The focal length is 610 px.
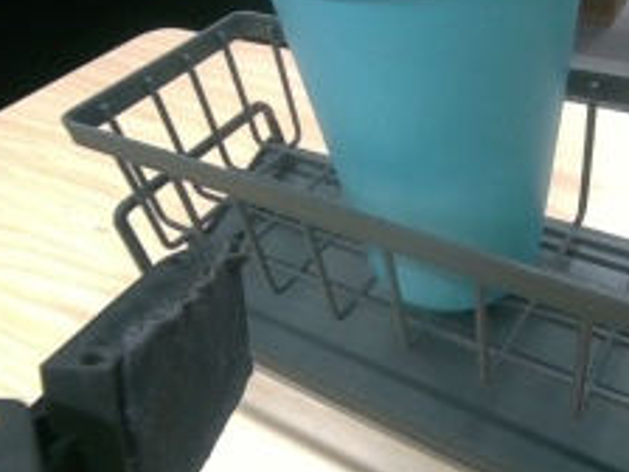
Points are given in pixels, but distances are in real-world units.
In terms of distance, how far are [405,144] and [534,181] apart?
0.042m

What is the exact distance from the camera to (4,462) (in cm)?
6.1

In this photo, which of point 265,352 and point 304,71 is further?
point 265,352

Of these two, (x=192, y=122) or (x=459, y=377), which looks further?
(x=192, y=122)

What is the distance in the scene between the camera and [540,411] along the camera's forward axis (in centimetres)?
18.6

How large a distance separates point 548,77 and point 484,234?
0.046m

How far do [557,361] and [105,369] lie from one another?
163 mm

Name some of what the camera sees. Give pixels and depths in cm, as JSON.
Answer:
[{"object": "cup", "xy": [439, 91], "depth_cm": 13.1}]

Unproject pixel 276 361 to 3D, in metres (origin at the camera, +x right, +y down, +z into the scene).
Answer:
(-0.013, 0.048, 0.241)

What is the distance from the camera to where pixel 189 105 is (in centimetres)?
43.9

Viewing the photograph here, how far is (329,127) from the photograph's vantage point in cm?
15.9

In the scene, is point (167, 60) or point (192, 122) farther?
point (192, 122)

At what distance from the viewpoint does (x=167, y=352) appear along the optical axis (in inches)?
3.00

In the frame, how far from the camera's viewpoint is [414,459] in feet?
0.690

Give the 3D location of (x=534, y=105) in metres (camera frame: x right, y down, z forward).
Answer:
(0.053, -0.032, 0.140)

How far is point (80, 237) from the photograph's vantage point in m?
0.350

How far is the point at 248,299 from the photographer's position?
0.859ft

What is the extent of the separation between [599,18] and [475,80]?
75.05 inches
